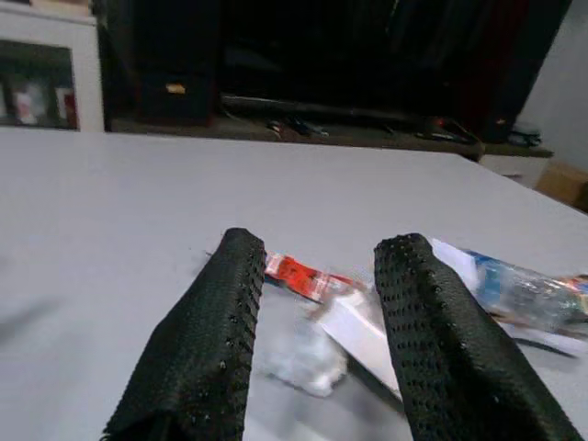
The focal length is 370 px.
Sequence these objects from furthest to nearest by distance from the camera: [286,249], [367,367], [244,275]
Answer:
[286,249] → [367,367] → [244,275]

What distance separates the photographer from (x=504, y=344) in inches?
2.39

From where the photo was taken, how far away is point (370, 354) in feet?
0.709

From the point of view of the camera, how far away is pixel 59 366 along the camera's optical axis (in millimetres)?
231

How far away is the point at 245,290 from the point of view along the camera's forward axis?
0.244 feet

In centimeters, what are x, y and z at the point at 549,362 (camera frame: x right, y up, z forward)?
(20.9, -11.8, 30.8)

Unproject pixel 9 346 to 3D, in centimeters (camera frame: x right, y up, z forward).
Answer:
(-18.4, -8.2, 23.9)

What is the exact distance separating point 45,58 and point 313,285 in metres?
0.961

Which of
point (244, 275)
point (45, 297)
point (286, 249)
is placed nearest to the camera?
point (244, 275)

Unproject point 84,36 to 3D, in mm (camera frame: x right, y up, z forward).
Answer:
(-503, 435, 881)

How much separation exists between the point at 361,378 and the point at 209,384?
22.5 cm

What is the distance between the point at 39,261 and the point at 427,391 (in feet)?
1.135

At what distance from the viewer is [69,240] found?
349mm

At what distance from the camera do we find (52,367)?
0.756ft

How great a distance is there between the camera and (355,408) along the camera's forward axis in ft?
0.776

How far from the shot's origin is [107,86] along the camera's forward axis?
3.235 ft

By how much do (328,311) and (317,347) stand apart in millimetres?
22

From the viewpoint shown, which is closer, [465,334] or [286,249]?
[465,334]

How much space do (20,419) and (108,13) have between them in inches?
42.11

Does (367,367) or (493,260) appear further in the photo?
(493,260)

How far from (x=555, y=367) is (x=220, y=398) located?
1.128ft

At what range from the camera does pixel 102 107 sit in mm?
956

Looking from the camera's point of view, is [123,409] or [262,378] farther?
[262,378]
